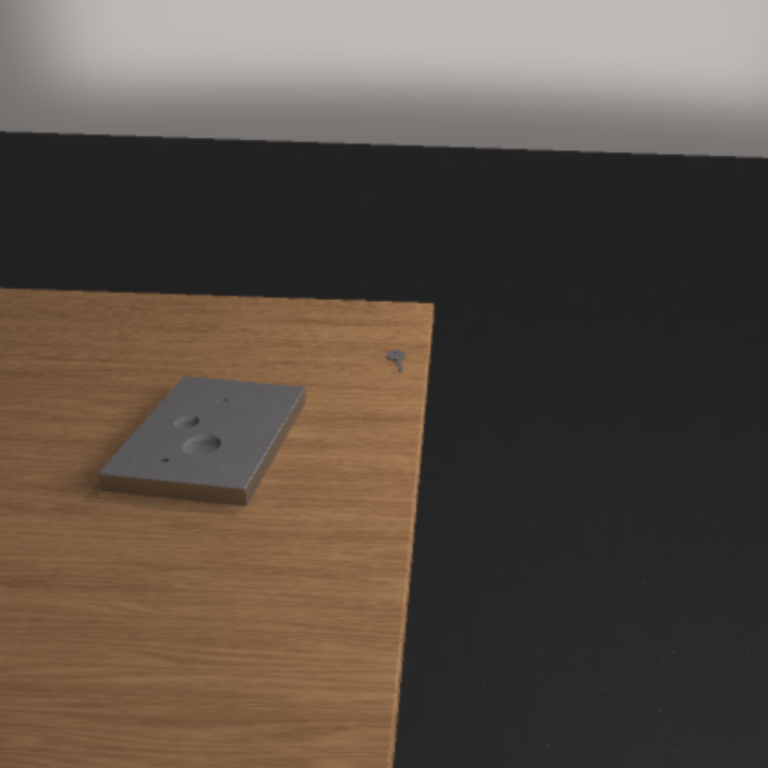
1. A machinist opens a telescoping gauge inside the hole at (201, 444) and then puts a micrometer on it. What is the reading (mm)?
37
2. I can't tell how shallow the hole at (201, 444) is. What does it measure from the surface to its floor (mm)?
7
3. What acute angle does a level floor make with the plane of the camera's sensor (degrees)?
61
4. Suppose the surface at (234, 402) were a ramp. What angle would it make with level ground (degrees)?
1
